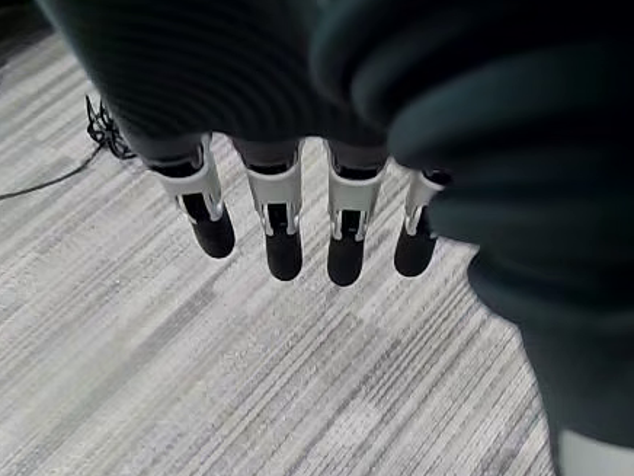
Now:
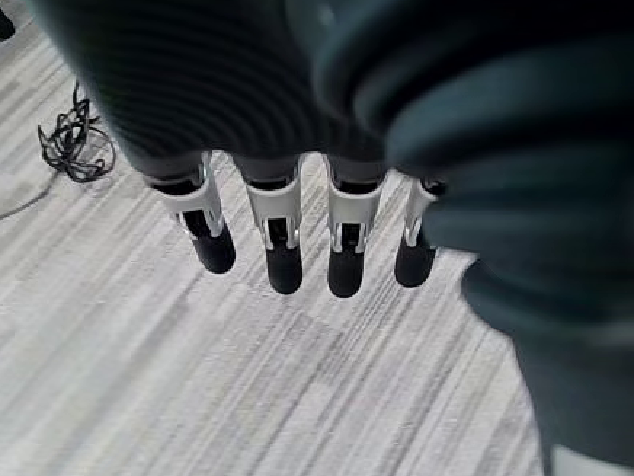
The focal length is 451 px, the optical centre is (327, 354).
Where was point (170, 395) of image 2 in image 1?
[176, 395]
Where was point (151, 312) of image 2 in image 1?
[171, 297]
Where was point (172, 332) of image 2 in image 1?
[190, 322]
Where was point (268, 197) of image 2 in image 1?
moved
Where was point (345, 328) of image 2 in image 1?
[402, 334]
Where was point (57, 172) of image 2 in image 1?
[99, 147]
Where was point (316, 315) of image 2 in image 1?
[366, 316]
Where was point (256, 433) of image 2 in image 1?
[274, 455]
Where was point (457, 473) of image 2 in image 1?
out of view
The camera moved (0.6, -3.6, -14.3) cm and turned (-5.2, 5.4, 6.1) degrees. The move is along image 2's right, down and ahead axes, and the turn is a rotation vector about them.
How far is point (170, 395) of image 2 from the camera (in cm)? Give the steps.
In image 1: (176, 395)
Lens distortion: small
With the camera's turn undone = (176, 395) rotated by (5.2, -5.4, -6.1) degrees = (131, 373)
Shift in x = 131 - 170 = -39 px
Pixels from centre = 131 - 327 = -196 px
Depth = (focal length * move right - pixels from centre * move ahead) / shift = (451 * 0.6 - (-196) * (-14.3)) / (-39) = (270.6 - 2802.8) / (-39) = -2532.2 / (-39) = 64.9 cm
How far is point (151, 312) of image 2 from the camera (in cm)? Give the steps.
In image 1: (171, 297)
Lens distortion: small
With the camera's turn undone = (171, 297) rotated by (5.2, -5.4, -6.1) degrees = (111, 272)
Shift in x = 111 - 151 = -40 px
Pixels from centre = 111 - 327 = -216 px
Depth = (focal length * move right - pixels from centre * move ahead) / shift = (451 * 0.6 - (-216) * (-14.3)) / (-40) = (270.6 - 3088.8) / (-40) = -2818.2 / (-40) = 70.5 cm
